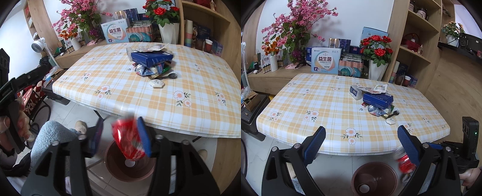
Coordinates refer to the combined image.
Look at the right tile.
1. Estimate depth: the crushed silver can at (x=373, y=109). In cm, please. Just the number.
42.5
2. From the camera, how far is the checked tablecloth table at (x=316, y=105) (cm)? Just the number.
39.5
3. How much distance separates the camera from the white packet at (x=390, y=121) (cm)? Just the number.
39.3
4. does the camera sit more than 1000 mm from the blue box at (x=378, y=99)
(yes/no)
no
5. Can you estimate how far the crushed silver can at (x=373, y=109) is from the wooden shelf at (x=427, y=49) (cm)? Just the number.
93.6
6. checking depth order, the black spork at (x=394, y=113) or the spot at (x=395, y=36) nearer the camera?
black spork at (x=394, y=113)
